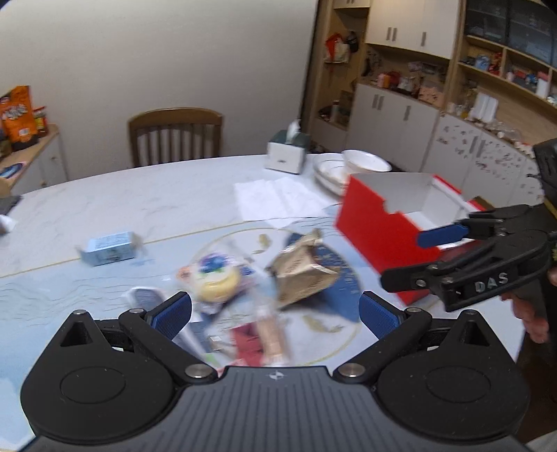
> Please report the distance between the lens and the spot at (339, 90). Give it in millimeters. No need to be exact. Leave out the unit.
2673
> Not the pixel distance, the real one: how far is the spot at (178, 62) from the spot at (126, 33)? Give it in millimeters. No need to be exact. Leave out the unit.
299
> I'd like the distance from the camera to the spot at (280, 128). Give it in millimeters. No need to be exact. Leave out the unit.
1405
> Let me know the depth of the spot at (344, 53). Give it in millimeters. No need to be exact. Leave out the unit.
2481
> The spot at (126, 33) or the spot at (327, 196), farther from camera?
spot at (126, 33)
